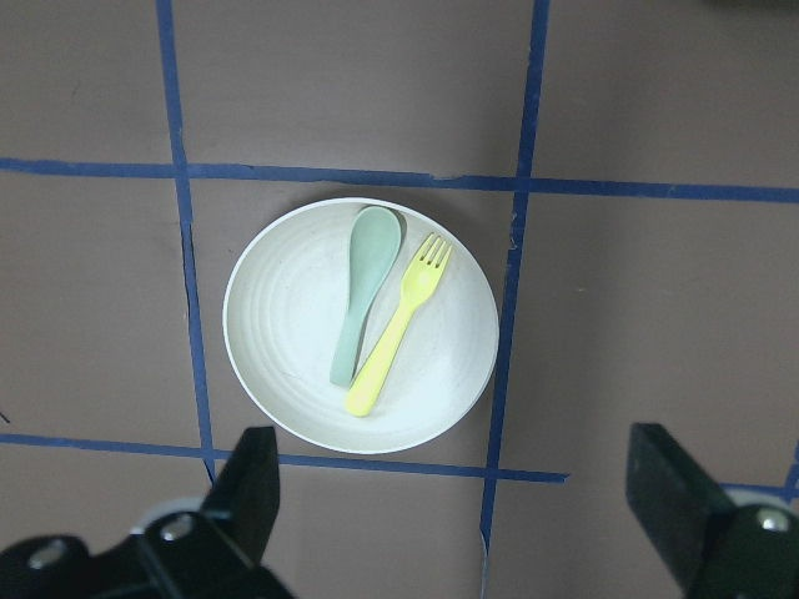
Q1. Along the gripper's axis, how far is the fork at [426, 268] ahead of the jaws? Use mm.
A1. 257 millimeters

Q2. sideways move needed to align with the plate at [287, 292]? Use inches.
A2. left: 4.2 inches

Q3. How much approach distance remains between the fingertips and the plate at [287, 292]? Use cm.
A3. 27.3 centimeters

